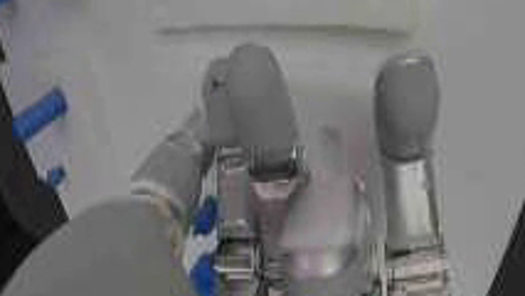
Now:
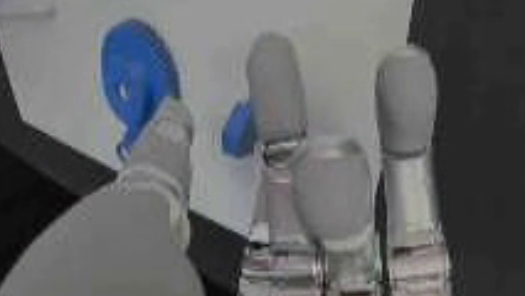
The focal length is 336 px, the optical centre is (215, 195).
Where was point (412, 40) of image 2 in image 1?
out of view
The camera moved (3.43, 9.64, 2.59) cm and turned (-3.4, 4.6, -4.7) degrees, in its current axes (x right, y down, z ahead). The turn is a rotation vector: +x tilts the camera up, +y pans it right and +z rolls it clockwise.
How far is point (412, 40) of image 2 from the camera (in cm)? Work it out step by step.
Match in image 1: out of view, so can't triangulate
Depth ≈ 11.5 cm
